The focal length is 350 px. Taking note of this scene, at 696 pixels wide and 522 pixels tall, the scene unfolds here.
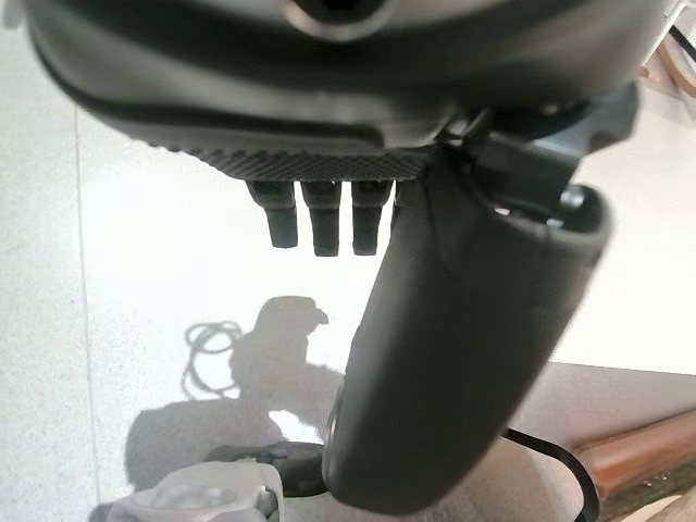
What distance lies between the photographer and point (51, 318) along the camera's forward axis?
398 mm

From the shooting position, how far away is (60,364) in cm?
39.1

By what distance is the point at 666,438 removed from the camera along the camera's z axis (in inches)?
11.44
